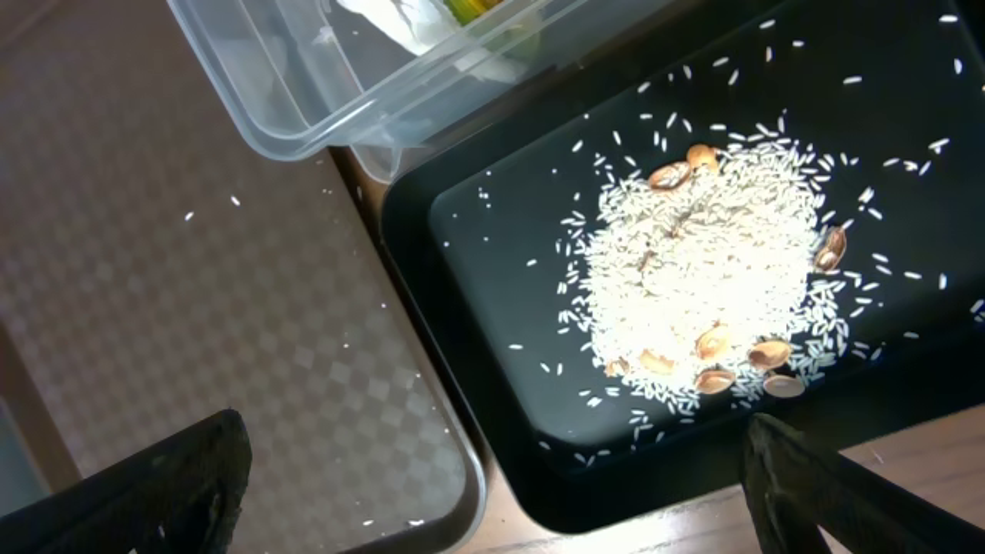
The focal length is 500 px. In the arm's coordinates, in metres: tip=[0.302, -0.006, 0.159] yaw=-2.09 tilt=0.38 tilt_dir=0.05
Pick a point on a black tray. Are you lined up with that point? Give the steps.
Black tray: at (508, 308)
Going straight down, the gripper lands at: (558, 307)
Error right in the picture ≈ -0.026 m
Error up in the picture ≈ -0.001 m
Picture right, in the arm's axes = (cos(yaw), sin(yaw)) = (cos(-2.09), sin(-2.09)) = (-0.496, -0.868)
Picture up, in the arm's axes = (-sin(yaw), cos(yaw)) = (0.868, -0.496)
Move = error right · picture right + error up · picture up = -0.026 · (-0.496, -0.868) + (-0.001) · (0.868, -0.496) = (0.012, 0.023) m
New position = tip + move = (0.302, -0.006) + (0.012, 0.023) = (0.314, 0.017) m
Length of the move = √(0.012² + 0.023²) = 0.026 m
Lined up (within 0.02 m)? 0.026 ≥ 0.02, so no
